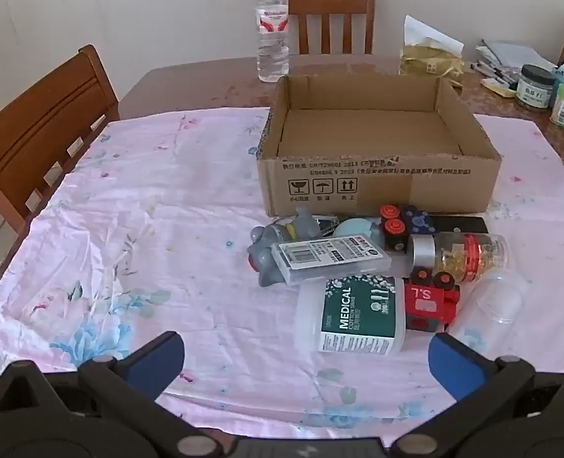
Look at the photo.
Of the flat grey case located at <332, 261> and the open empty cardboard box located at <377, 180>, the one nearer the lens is the flat grey case.
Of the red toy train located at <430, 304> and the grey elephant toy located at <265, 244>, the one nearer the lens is the red toy train.
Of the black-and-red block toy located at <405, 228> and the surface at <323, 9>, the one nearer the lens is the black-and-red block toy located at <405, 228>.
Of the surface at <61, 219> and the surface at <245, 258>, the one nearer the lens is the surface at <245, 258>.
